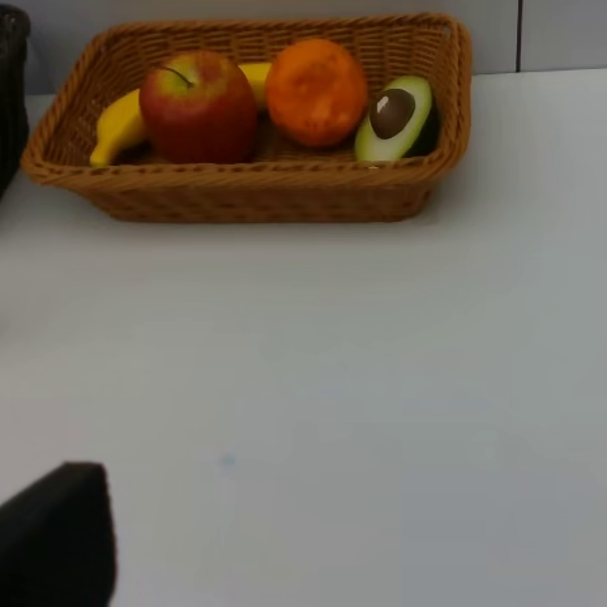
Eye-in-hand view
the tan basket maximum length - 294 mm.
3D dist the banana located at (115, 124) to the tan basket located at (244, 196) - 119 mm.
